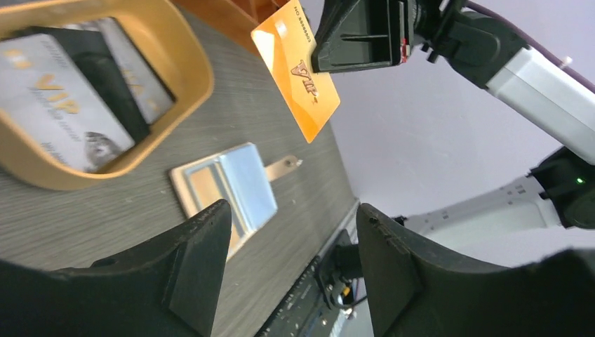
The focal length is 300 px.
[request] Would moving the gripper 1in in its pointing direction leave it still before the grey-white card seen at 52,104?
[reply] yes
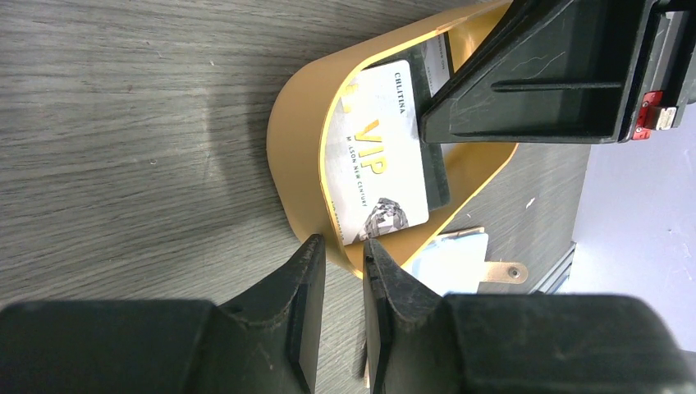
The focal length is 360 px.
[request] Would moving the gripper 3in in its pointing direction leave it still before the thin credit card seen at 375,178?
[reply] no
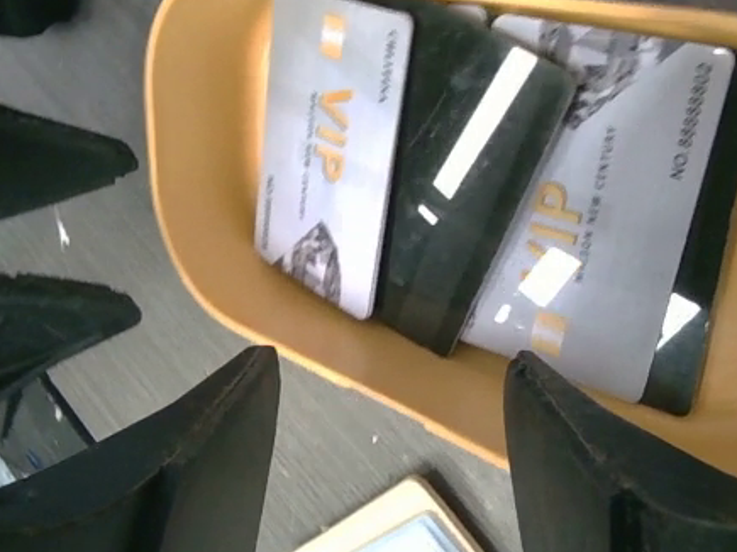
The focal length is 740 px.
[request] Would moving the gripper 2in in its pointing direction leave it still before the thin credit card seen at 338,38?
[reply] yes
